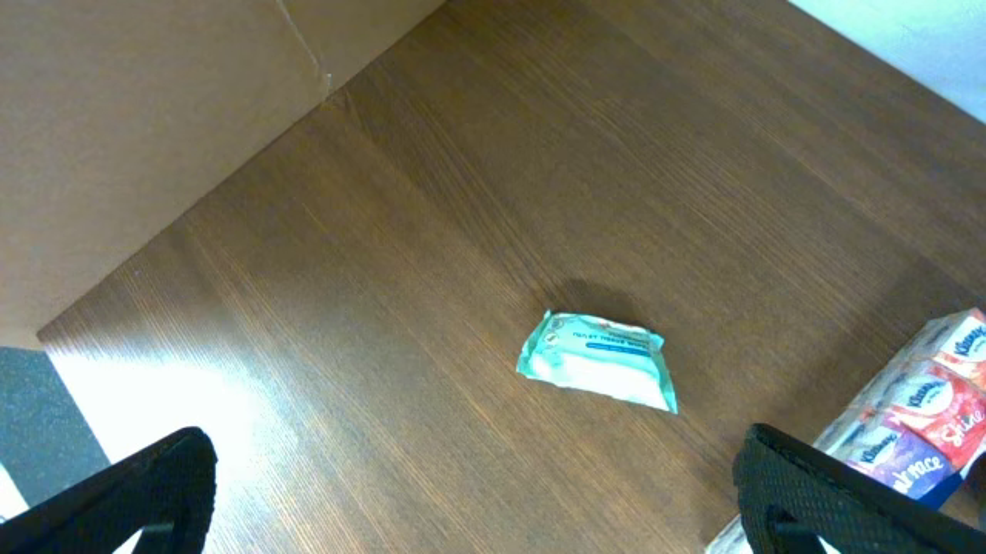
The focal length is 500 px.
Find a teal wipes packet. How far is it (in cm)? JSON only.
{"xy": [593, 354], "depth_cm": 39.0}
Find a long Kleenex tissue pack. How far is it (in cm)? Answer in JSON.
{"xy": [905, 436], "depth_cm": 34.1}
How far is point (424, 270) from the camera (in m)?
0.476
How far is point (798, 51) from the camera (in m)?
0.505
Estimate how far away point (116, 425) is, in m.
0.462
